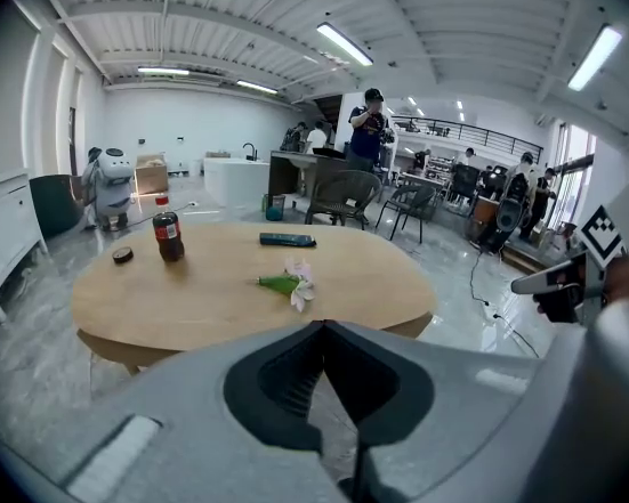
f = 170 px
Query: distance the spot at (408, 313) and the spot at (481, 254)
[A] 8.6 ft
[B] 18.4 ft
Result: A
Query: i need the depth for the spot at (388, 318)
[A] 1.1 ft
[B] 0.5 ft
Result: A
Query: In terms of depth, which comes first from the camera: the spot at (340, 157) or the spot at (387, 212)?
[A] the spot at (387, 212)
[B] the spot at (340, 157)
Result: B
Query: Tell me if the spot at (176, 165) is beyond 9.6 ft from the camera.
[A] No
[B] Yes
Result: B
